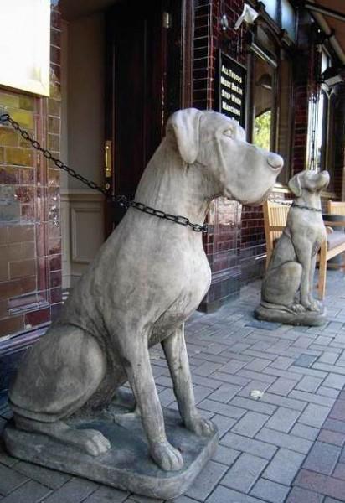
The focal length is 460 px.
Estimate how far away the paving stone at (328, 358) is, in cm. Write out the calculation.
Endpoints: (318, 359), (340, 357)
Physical size ≈ 17.6 cm
Size in pixels = sqrt((340 - 318)^2 + (359 - 357)^2) = 22 px
Distance = focal length * physical size / size in pixels = 460 * 17.6 / 22 = 368.0 cm
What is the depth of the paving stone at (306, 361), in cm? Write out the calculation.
Endpoints: (293, 364), (318, 356)
Physical size ≈ 20.8 cm
Size in pixels = sqrt((318 - 293)^2 + (364 - 356)^2) = 26 px
Distance = focal length * physical size / size in pixels = 460 * 20.8 / 26 = 368.0 cm
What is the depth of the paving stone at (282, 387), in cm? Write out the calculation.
Endpoints: (267, 391), (296, 382)
Physical size ≈ 20.5 cm
Size in pixels = sqrt((296 - 267)^2 + (391 - 382)^2) = 30 px
Distance = focal length * physical size / size in pixels = 460 * 20.5 / 30 = 314.3 cm
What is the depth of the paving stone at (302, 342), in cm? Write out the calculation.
Endpoints: (304, 334), (295, 352)
Physical size ≈ 17.7 cm
Size in pixels = sqrt((304 - 295)^2 + (352 - 334)^2) = 20 px
Distance = focal length * physical size / size in pixels = 460 * 17.7 / 20 = 407.1 cm
